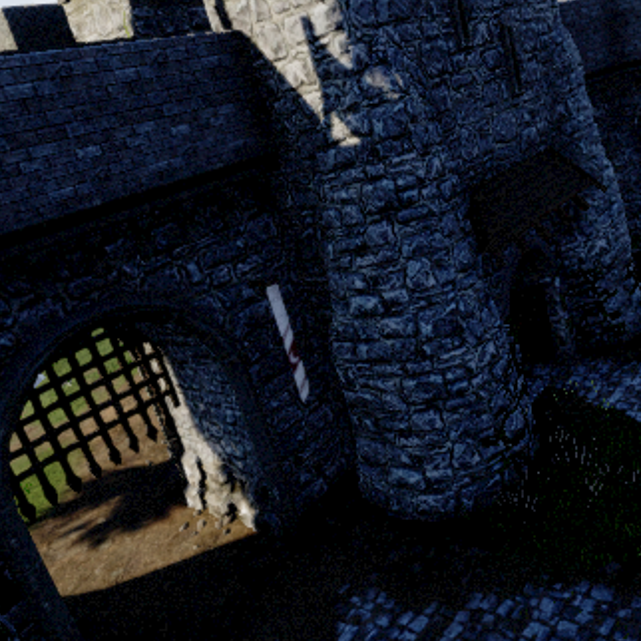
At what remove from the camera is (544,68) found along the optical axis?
17102 millimetres

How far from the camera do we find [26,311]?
11599 millimetres

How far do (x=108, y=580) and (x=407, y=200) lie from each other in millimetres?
11763

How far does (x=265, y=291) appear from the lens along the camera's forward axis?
49.1ft

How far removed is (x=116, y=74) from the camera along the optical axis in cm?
1183

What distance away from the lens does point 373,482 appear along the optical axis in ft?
50.7

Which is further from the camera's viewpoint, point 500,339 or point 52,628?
point 500,339

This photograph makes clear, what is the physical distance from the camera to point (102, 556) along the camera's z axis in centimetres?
1781

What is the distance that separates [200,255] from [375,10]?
20.0ft

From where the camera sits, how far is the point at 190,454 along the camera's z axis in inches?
707

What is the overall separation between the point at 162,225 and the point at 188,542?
8.47 meters

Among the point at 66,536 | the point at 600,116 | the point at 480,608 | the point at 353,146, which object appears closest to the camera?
the point at 480,608

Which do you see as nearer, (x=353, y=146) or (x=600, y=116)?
(x=353, y=146)

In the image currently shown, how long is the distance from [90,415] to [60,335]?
14.0ft

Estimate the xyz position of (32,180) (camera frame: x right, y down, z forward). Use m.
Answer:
(-4.55, -2.31, 11.04)

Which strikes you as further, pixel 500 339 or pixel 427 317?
pixel 500 339

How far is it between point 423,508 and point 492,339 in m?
4.09

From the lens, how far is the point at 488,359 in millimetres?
13533

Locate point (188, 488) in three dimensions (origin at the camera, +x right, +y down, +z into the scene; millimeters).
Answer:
(-3440, 4539, 18434)

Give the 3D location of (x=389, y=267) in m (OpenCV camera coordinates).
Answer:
(1.48, -1.11, 13.01)

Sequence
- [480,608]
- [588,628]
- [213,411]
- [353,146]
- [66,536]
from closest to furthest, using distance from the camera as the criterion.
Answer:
[588,628]
[480,608]
[353,146]
[213,411]
[66,536]

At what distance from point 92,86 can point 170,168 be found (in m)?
1.90

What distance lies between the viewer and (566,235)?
60.0ft
